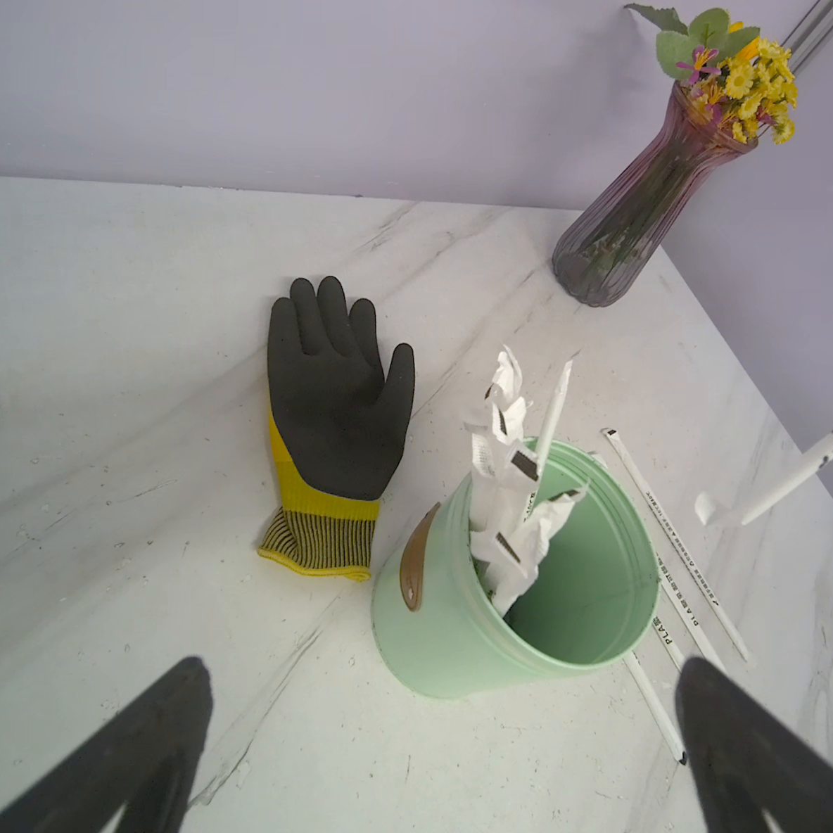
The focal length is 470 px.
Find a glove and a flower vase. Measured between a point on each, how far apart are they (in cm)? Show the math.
Glove: pixel (341, 409), depth ≈ 36.9 cm
Flower vase: pixel (603, 250), depth ≈ 54.5 cm
Difference across the image ≈ 31.4 cm
Depth difference = 54.5 − 36.9 = 17.6 cm
Straight-line distance = √(difference across the image² + depth difference²) = √(31.4² + 17.6²) = 36.0 cm
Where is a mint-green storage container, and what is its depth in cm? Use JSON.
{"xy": [454, 652], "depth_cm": 23.1}
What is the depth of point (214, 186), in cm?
46.9
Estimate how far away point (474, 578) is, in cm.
19.6
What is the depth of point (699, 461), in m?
0.54
